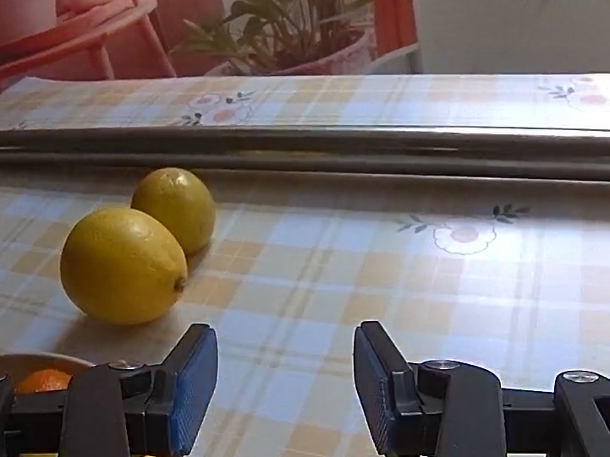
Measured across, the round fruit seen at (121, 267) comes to 2.4 in.
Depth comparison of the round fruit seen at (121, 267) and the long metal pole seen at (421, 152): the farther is the long metal pole.
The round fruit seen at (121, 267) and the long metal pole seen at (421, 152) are 6.7 in apart.
